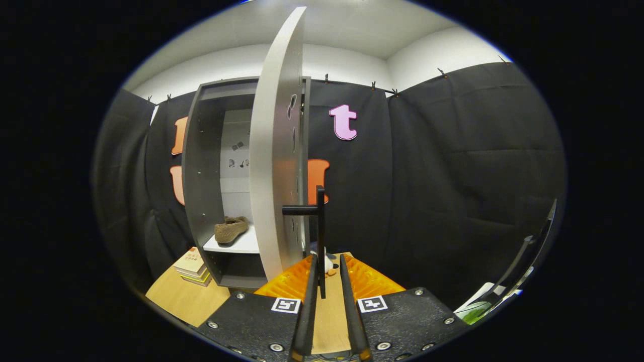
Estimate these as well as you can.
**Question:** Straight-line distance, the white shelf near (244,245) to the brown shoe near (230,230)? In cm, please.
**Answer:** Around 7.0cm, point to point.

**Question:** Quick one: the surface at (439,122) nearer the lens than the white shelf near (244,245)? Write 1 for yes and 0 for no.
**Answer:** 0

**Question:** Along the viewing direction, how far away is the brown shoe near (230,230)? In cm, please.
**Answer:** Roughly 42.8cm.

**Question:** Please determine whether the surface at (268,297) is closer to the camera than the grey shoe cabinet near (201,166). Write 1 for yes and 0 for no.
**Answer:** 1

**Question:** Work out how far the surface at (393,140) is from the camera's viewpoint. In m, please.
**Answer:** I'd say 1.052m.

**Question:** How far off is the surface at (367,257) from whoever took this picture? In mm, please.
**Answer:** Roughly 1063mm from the viewpoint.

